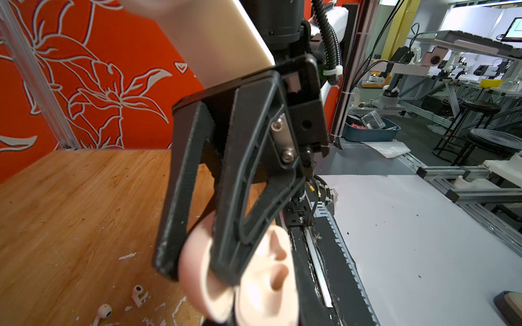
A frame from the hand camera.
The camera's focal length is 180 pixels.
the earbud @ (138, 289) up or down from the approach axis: Down
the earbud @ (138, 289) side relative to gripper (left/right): Left
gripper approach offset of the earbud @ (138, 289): 11.4 cm
